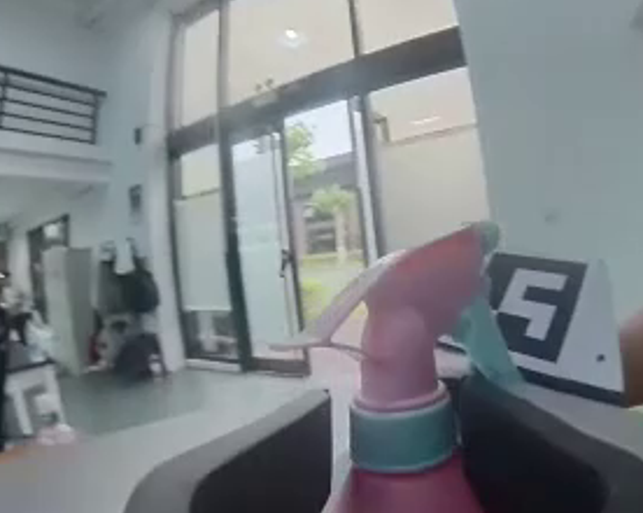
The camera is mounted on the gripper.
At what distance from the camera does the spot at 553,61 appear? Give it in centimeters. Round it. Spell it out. one hundred sixty-three centimetres
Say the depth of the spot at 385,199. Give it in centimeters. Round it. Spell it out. two hundred sixty-one centimetres
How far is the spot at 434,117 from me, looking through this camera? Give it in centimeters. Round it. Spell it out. two hundred thirty-four centimetres
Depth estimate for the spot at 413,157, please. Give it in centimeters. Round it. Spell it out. two hundred forty-six centimetres
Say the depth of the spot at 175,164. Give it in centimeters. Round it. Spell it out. three hundred seventy-four centimetres
